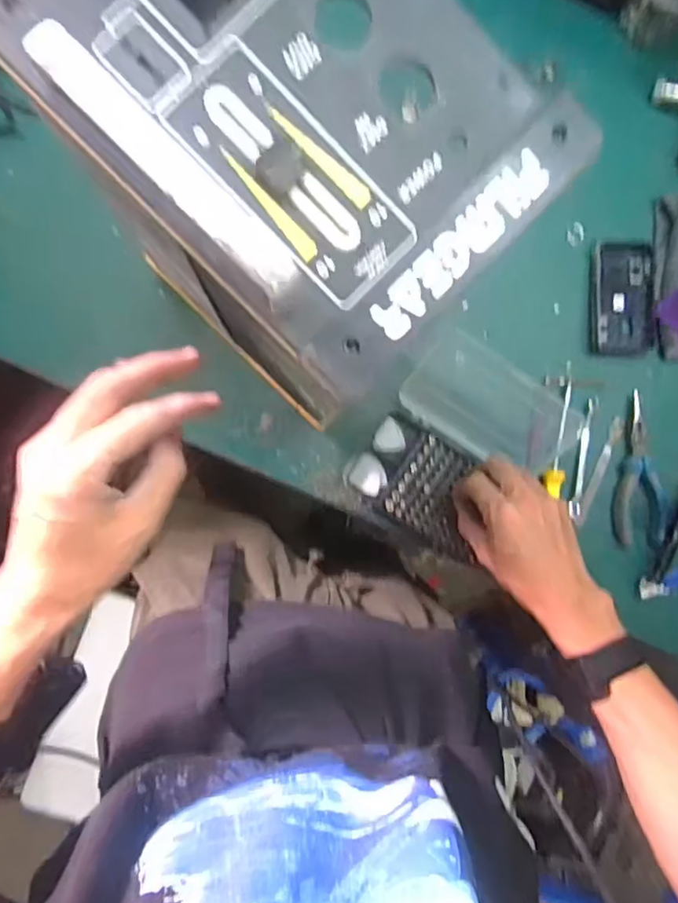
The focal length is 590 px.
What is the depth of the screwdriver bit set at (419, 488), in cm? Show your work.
Edges: (344, 478), (469, 553)
Physical span across the line of sight ~ 14.4 cm
Span in pixels = sqrt((469 - 344)**2 + (553 - 478)**2) = 146 px
Distance = focal length * physical span / span in pixels = 590 * 14.4 / 146 = 58.2 cm
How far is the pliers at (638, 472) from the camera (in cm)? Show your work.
Edges: (639, 393), (615, 541)
Physical span across the line of sight ~ 15.6 cm
Span in pixels = sqrt((639 - 615)**2 + (541 - 393)**2) = 150 px
Distance = focal length * physical span / span in pixels = 590 * 15.6 / 150 = 61.4 cm
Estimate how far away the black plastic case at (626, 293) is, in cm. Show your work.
Edges: (621, 241), (621, 358)
Physical span across the line of sight ~ 12.1 cm
Span in pixels = 358 - 241 = 117 px
Distance = focal length * physical span / span in pixels = 590 * 12.1 / 117 = 61.0 cm
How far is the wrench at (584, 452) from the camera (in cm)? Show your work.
Edges: (590, 398), (573, 519)
Physical span across the line of sight ~ 13.2 cm
Span in pixels = sqrt((590 - 573)**2 + (519 - 398)**2) = 122 px
Distance = focal length * physical span / span in pixels = 590 * 13.2 / 122 = 63.8 cm
